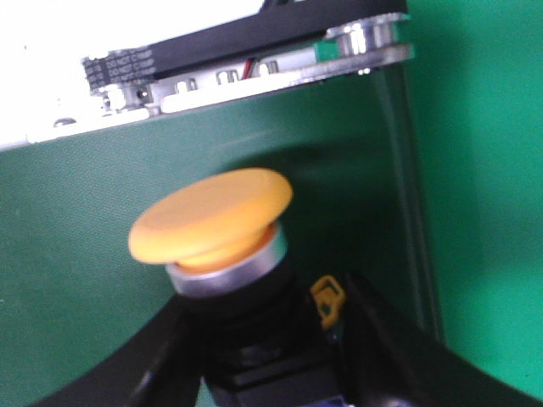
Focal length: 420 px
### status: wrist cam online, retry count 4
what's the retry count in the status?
The retry count is 4.

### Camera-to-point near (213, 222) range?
About 0.090 m.

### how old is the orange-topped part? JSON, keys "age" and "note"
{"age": null, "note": "can't tell age from the photo"}

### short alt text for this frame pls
Gripper at a rounded, knob-like item

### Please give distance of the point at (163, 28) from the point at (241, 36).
About 0.066 m.

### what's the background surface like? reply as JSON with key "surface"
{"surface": "green, with a darker green panel on it"}

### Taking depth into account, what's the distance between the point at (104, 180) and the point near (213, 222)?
About 0.071 m.

